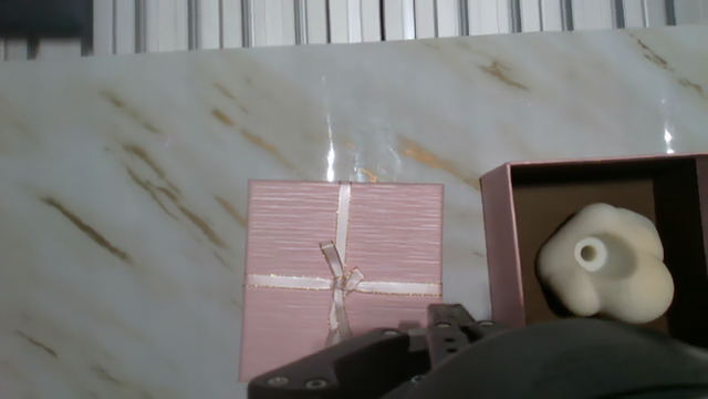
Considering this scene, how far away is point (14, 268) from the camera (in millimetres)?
404

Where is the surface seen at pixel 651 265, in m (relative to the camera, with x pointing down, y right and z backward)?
(0.043, 0.197, -0.342)

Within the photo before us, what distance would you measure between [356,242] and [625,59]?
0.277 m

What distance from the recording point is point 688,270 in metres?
0.384

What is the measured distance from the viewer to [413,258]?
15.34 inches

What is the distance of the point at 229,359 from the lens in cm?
40.1

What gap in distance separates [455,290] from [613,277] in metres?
0.116

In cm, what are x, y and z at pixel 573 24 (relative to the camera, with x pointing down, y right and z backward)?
(-15.1, 18.2, -43.2)

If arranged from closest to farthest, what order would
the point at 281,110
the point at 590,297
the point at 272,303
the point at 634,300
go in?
the point at 634,300 < the point at 590,297 < the point at 272,303 < the point at 281,110

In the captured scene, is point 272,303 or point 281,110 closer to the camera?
point 272,303

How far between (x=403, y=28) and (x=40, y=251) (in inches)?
13.79

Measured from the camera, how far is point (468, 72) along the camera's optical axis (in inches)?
16.69

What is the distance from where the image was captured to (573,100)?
0.424m

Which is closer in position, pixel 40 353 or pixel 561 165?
pixel 561 165

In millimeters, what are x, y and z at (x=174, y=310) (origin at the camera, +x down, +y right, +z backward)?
(88, -150, -403)

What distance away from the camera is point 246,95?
41.9 centimetres

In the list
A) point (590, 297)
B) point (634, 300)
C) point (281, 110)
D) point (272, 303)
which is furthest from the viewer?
point (281, 110)

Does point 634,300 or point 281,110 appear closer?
point 634,300

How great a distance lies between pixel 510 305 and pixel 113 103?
0.353m

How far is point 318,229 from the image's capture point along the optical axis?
391mm

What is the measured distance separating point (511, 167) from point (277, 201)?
0.587ft

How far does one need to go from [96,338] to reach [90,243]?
2.99 inches

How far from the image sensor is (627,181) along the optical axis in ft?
1.368
